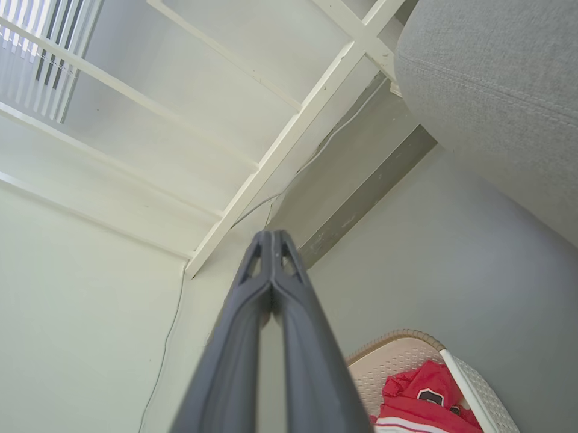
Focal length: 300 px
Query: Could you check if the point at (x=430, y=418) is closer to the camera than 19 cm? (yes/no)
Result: no
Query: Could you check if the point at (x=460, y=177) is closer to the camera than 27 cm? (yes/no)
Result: no
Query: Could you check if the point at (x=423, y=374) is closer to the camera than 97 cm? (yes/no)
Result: yes
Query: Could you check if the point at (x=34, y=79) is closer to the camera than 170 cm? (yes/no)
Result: yes
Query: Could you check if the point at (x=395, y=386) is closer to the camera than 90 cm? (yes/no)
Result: yes
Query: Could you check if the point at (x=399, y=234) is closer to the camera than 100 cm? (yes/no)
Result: yes
